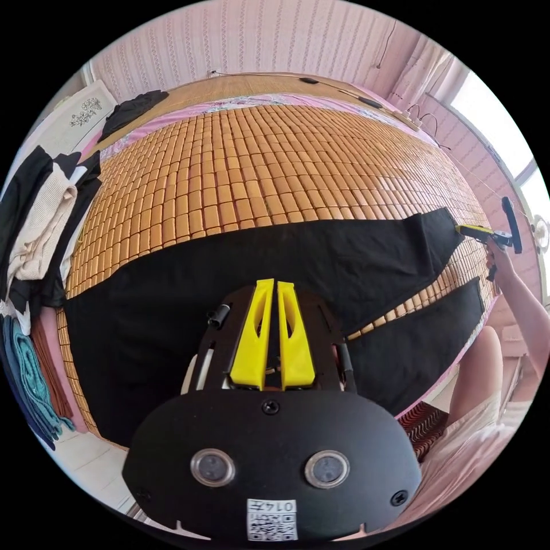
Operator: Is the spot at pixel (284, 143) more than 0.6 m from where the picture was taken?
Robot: no
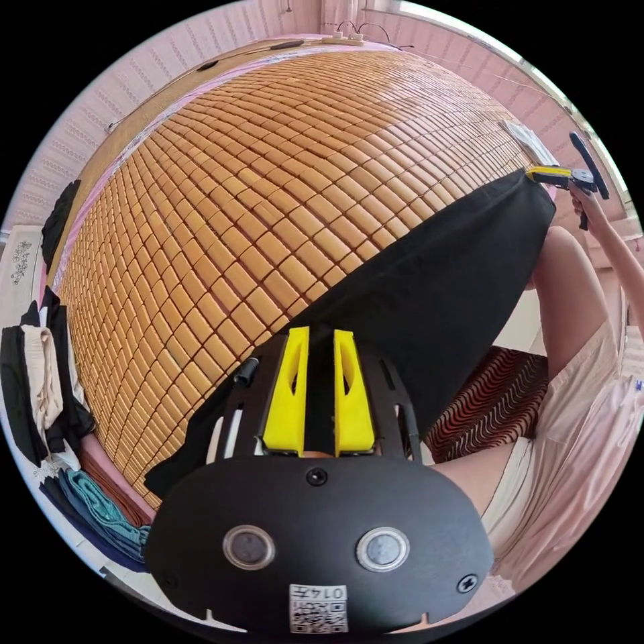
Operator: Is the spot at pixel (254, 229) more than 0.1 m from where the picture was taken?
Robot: yes
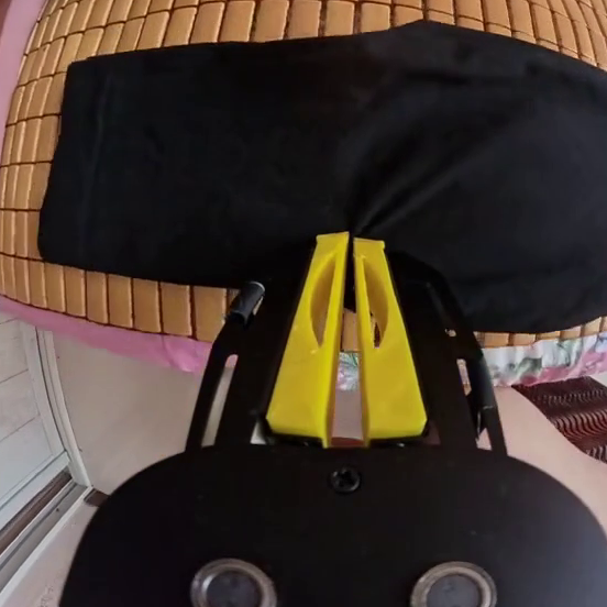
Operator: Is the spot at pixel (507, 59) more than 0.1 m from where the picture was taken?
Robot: yes
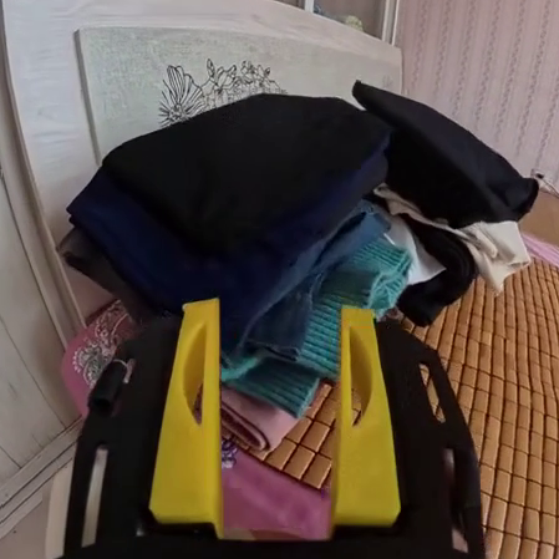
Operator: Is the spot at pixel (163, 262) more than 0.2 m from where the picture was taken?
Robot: yes
